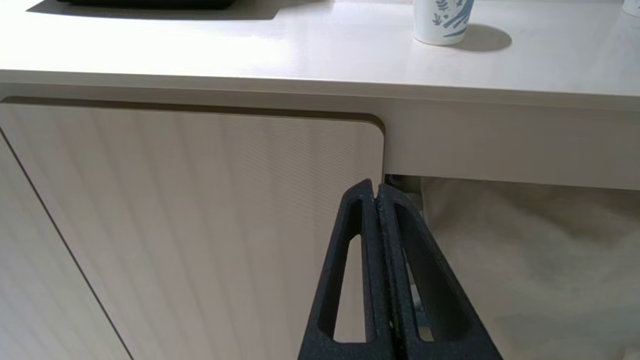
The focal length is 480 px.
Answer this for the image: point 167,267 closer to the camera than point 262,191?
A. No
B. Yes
A
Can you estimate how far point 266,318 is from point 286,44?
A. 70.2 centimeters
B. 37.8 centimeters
B
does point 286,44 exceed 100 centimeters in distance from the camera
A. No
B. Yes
A
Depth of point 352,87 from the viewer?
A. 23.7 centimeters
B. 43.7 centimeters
B
